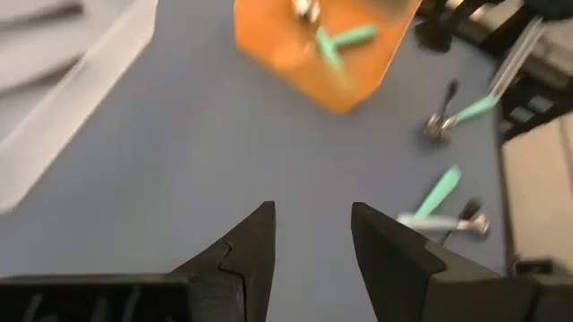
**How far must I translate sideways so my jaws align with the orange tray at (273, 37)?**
Left: 28 millimeters

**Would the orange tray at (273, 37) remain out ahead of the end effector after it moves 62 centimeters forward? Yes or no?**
No

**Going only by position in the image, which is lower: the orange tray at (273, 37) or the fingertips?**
The fingertips

